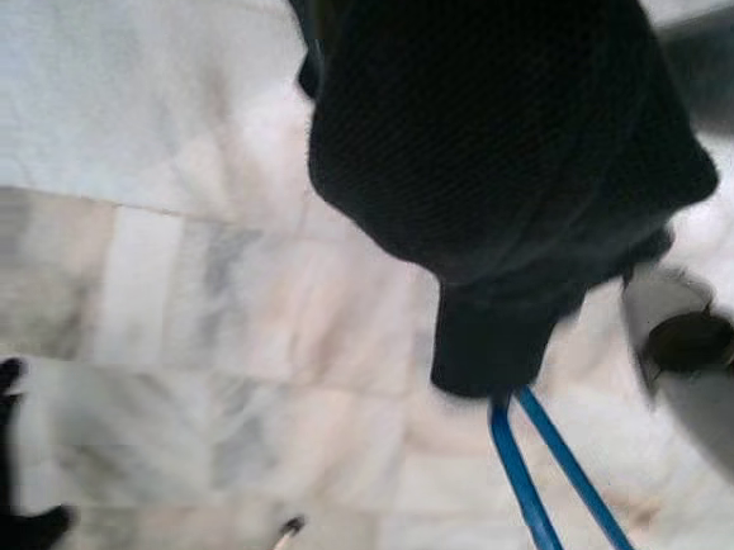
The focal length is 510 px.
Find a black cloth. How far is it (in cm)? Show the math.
Pixel: (502, 134)
Edge pixels: (330, 203), (660, 53)
Span in pixels = √((660 - 330)² + (203 - 53)²) = 362 px
Actual span ≈ 6.1 cm
Depth = focal length × actual span / span in pixels = 510 × 6.1 / 362 = 8.6 cm
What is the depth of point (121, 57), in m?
0.711
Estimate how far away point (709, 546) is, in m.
0.961
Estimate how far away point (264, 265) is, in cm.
81.1
